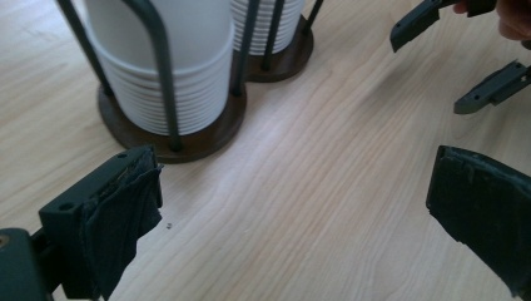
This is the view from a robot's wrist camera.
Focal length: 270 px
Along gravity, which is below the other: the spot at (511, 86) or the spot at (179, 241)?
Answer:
the spot at (179, 241)
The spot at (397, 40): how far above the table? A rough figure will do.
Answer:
5 cm
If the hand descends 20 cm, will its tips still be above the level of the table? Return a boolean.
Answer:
false
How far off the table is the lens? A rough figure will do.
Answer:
18 cm
